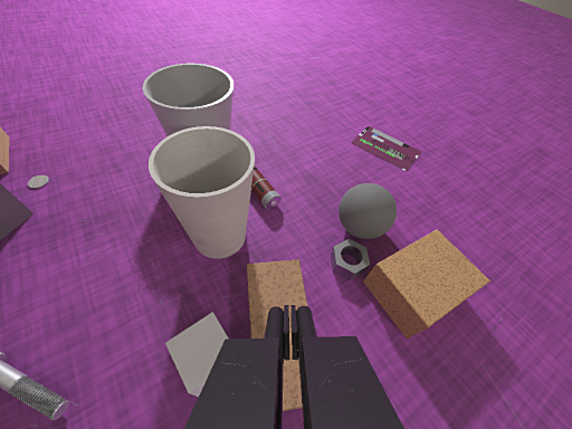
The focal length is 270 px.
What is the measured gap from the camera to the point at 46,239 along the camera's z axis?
0.264 m

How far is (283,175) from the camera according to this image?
340mm

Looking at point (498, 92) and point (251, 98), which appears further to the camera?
point (498, 92)

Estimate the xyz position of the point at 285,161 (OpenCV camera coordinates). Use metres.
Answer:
(-0.001, -0.069, 0.356)

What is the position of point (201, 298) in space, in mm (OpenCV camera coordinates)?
(-75, 75, 242)

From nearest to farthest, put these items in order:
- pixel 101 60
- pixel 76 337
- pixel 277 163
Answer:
pixel 76 337
pixel 277 163
pixel 101 60

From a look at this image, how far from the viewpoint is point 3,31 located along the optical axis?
19.86 inches

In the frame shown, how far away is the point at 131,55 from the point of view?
19.28 inches

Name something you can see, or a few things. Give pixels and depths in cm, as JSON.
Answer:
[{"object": "battery", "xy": [265, 190], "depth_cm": 29.7}, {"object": "box", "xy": [423, 283], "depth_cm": 22.5}, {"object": "ball", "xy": [368, 210], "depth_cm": 25.3}, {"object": "nut", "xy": [352, 251], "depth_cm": 27.4}, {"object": "cup", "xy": [207, 172], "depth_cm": 24.8}, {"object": "bolt", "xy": [31, 391], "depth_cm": 18.3}]

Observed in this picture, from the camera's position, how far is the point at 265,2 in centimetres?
70.6

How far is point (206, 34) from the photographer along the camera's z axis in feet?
1.859

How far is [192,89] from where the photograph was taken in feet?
1.044

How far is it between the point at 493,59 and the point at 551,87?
128mm

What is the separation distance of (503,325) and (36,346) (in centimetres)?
39.1

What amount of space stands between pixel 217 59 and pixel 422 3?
2.276 ft

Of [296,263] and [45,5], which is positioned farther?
[45,5]

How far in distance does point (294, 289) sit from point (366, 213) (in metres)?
0.096

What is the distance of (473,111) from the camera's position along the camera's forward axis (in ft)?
1.535
